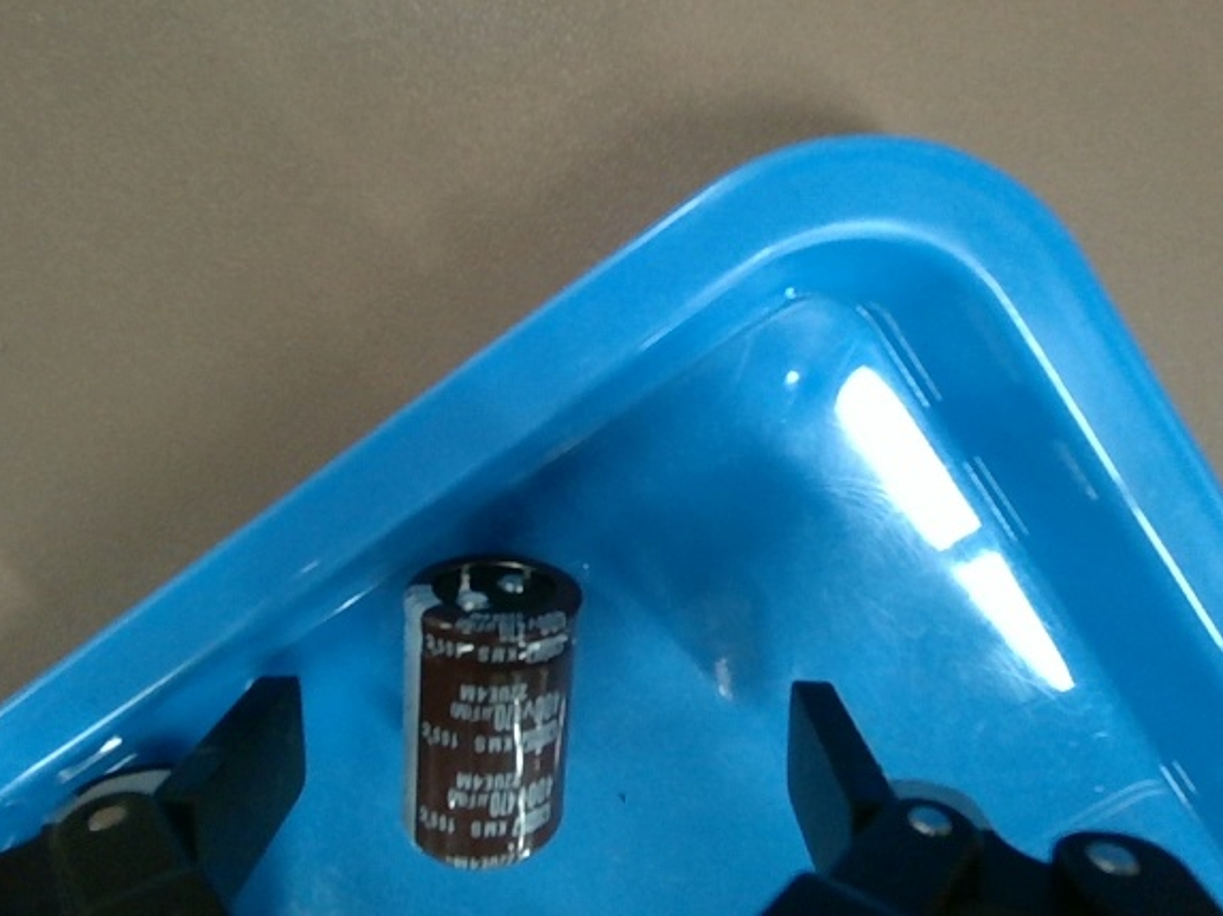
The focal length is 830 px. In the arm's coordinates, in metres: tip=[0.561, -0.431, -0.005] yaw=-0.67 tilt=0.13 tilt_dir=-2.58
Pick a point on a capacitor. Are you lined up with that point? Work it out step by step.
Capacitor: at (489, 712)
Spot straight below the gripper: (546, 725)
Offset right in the picture ≈ -0.006 m
Offset up in the picture ≈ 0.020 m
Picture right, in the arm's axes = (cos(yaw), sin(yaw)) = (cos(-0.67), sin(-0.67)) = (0.784, -0.621)
Picture up, in the arm's axes = (-sin(yaw), cos(yaw)) = (0.621, 0.784)
Move = offset right × picture right + offset up × picture up = -0.006 × (0.784, -0.621) + 0.020 × (0.621, 0.784) = (0.008, 0.019) m
New position = tip + move = (0.561, -0.431) + (0.008, 0.019) = (0.569, -0.412) m
Distance to move = √(0.008² + 0.019²) = 0.021 m
Lined up (within 0.02 m)? 0.021 ≥ 0.02, so no
